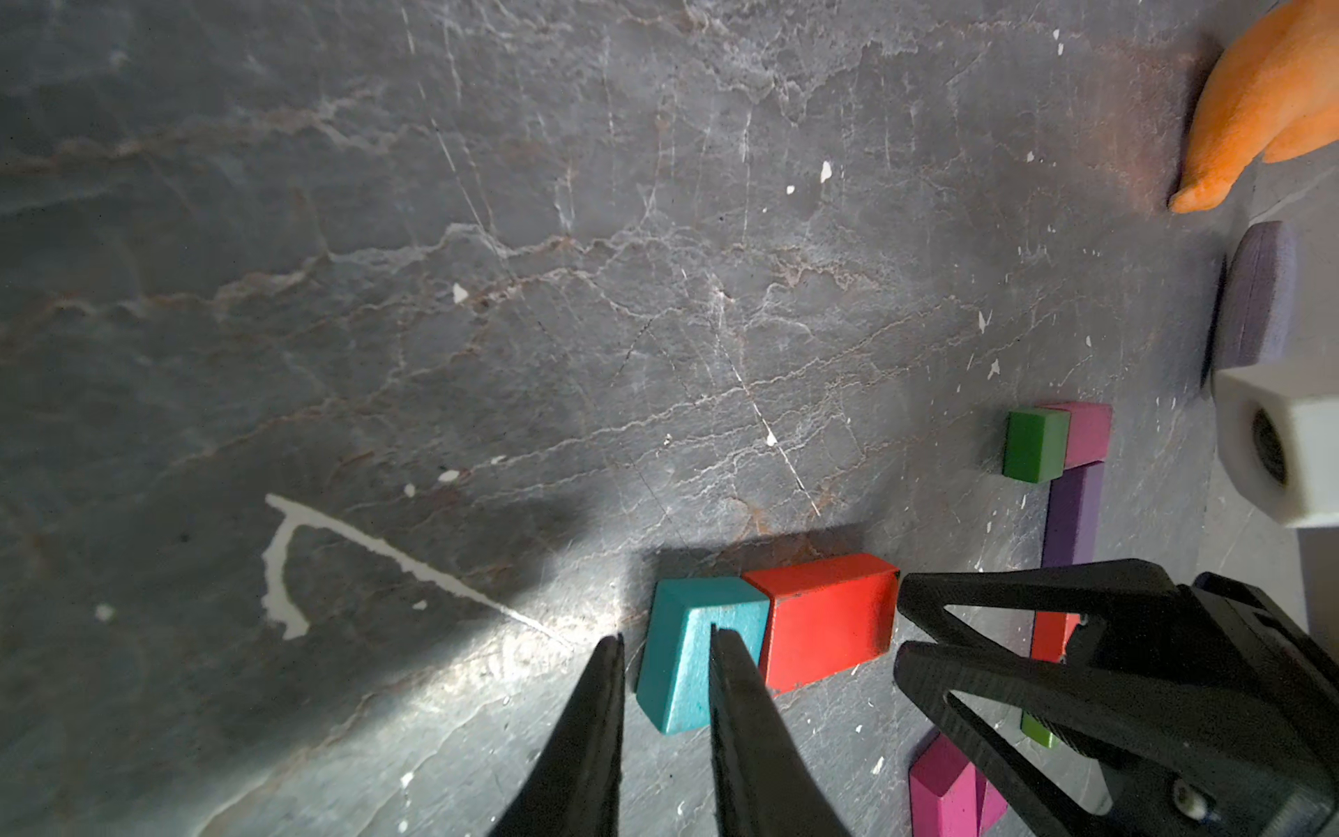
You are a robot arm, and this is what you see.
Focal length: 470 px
[INFO] the small green block at [1039, 428] or the teal block at [694, 602] nearer camera: teal block
[INFO] closest to lens, the purple block at [1076, 489] or the red block at [834, 597]: red block
[INFO] the small green block at [1039, 428]_width (inches): 1
